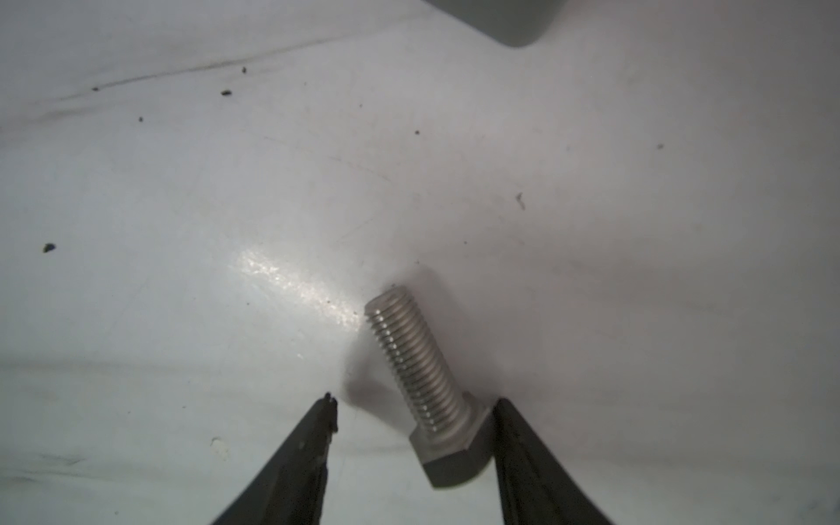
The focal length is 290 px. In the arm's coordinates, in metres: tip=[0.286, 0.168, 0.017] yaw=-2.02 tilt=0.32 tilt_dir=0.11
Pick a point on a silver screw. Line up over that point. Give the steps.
Silver screw: at (453, 434)
Going straight down, the gripper lands at: (410, 398)
Offset right in the image ≈ 0.014 m
Offset up in the image ≈ 0.007 m, after correcting for the viewing angle (in raw pixels, the point is below the landing spot)
Image right, in the arm's axes = (cos(yaw), sin(yaw)) = (cos(-2.02), sin(-2.02)) = (-0.434, -0.901)
Image up, in the arm's axes = (-sin(yaw), cos(yaw)) = (0.901, -0.434)
Move = offset right × image right + offset up × image up = 0.014 × (-0.434, -0.901) + 0.007 × (0.901, -0.434) = (0.000, -0.016) m
Target = tip + move = (0.286, 0.168) + (0.000, -0.016) = (0.286, 0.152) m
Length of the move = √(0.000² + (-0.016)²) = 0.016 m
Lined up to begin with (within 0.02 m)? 0.016 < 0.02, so yes
